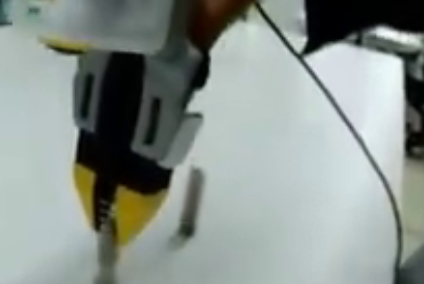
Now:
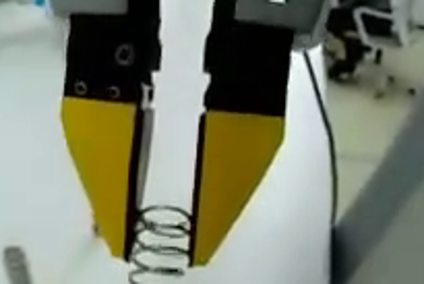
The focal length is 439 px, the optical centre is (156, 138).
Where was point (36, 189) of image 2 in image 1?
hidden
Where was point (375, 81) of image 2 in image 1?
out of view
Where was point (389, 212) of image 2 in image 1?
out of view
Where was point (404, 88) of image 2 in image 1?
out of view
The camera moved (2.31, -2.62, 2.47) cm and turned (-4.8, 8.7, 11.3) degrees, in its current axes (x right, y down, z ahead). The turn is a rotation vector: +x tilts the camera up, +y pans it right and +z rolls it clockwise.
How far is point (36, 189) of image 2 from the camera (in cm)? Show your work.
Same point in image 1: hidden, so can't triangulate
Estimated depth ≈ 41.0 cm
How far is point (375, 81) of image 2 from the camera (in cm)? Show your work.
Same point in image 1: out of view, so can't triangulate
Estimated depth ≈ 293.9 cm
